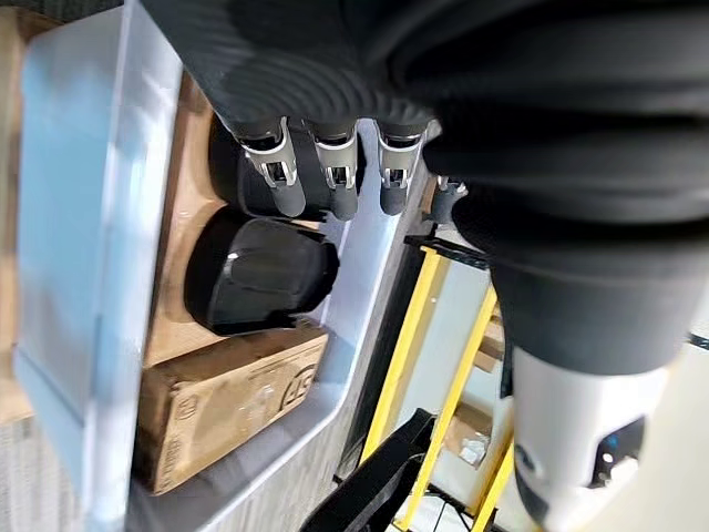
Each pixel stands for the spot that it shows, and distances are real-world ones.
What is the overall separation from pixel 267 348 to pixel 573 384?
45.8cm

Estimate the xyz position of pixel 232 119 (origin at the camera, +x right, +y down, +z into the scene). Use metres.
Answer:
(-0.036, -0.046, 0.097)

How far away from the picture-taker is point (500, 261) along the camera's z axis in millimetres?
64

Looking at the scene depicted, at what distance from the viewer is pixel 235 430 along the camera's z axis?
0.47 metres

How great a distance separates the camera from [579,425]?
0.216 ft

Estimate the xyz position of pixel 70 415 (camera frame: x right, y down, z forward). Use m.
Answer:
(-0.275, 0.122, 0.327)

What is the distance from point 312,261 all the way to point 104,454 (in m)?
0.35

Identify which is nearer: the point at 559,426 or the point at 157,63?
the point at 559,426

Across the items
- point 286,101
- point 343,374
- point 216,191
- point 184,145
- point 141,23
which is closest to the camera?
point 286,101

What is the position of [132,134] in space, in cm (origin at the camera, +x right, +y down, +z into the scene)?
(-13.1, -8.7, 19.9)

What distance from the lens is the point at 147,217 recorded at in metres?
0.22

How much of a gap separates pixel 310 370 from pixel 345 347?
0.08 m

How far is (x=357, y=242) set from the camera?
61.2 cm

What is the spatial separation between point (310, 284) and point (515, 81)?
524 mm

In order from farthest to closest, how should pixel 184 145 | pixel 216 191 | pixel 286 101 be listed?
pixel 216 191, pixel 184 145, pixel 286 101

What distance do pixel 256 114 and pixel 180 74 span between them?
159 millimetres

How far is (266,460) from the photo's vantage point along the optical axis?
513 mm

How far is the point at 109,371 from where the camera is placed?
241 mm

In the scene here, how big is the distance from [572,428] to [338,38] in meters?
0.08

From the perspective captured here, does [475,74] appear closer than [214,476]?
Yes

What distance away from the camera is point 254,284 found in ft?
1.45

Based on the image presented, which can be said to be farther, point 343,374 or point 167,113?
point 343,374

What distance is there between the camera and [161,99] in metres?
0.20
